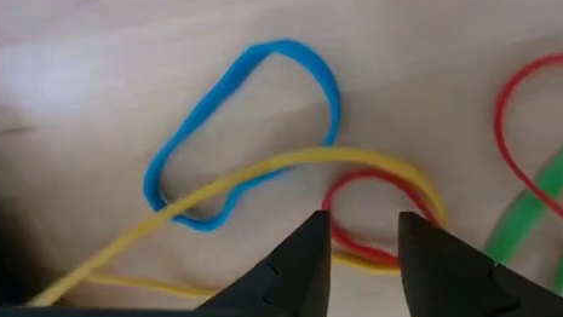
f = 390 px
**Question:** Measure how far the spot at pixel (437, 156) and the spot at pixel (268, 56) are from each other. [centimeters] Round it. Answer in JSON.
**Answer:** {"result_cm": 5}

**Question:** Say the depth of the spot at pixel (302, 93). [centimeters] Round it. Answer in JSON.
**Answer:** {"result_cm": 10}

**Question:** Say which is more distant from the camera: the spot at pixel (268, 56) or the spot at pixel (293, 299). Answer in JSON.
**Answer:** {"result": "spot at pixel (268, 56)"}

